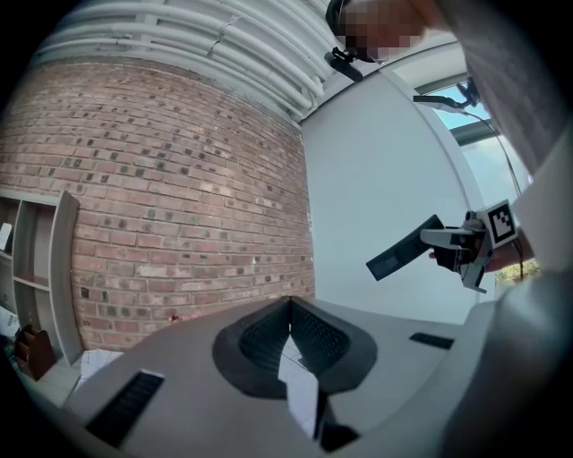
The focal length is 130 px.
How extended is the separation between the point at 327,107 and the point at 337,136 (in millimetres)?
493

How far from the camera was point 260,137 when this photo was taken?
91.7cm

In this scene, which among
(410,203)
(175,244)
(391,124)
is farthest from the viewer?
(391,124)

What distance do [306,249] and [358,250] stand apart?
1.253ft

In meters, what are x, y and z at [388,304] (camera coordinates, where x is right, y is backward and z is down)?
(0.586, -0.621, 0.439)

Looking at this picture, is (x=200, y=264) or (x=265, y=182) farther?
(x=265, y=182)

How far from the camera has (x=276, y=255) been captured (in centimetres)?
82.9

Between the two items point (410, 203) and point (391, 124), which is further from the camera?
point (391, 124)

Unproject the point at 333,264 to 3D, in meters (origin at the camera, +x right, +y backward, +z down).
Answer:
(0.335, -0.938, 0.254)

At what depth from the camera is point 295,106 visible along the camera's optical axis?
1052mm

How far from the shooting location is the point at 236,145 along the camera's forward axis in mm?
765

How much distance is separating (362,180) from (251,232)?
0.81m

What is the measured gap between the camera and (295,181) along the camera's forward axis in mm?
1091

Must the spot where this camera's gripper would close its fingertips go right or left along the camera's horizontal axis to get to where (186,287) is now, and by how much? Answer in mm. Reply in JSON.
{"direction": "left", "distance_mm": 437}

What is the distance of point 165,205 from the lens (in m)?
0.47

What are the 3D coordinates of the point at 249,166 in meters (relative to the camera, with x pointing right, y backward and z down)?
(-0.244, -0.805, -0.403)

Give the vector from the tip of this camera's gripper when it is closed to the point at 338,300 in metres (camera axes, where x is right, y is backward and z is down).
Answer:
(0.355, -0.749, 0.447)

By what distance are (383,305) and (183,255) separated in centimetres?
107.7

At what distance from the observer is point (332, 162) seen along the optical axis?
1.04 meters

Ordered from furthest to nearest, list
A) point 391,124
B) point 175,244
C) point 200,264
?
point 391,124
point 200,264
point 175,244

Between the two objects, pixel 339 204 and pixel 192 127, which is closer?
pixel 192 127

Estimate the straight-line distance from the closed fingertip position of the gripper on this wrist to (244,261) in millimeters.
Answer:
629

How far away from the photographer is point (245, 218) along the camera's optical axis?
28.80 inches

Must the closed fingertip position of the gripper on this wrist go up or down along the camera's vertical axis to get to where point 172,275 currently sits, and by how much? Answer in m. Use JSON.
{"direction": "down", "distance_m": 0.136}

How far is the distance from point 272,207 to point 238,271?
455 mm

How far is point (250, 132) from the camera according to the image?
0.86 metres

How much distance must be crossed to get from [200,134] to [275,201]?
625 millimetres
